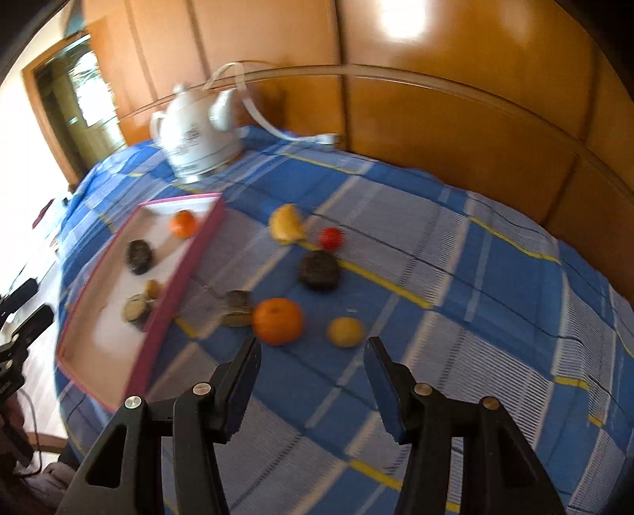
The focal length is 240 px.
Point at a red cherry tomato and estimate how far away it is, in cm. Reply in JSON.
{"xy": [331, 238], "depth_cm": 25.3}
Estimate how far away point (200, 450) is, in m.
0.05
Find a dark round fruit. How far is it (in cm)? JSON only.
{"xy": [320, 270], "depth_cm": 22.8}
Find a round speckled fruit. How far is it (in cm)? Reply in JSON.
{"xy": [278, 319], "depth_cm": 19.0}
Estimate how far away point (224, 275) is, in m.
0.26
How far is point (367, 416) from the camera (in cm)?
16.6
